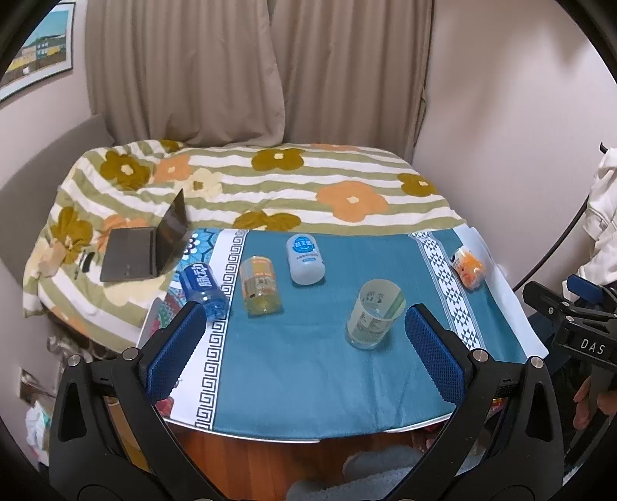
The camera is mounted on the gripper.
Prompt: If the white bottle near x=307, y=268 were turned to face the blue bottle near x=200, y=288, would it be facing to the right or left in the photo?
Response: Left.

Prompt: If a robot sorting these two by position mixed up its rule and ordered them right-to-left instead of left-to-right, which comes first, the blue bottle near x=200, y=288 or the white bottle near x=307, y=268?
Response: The white bottle.

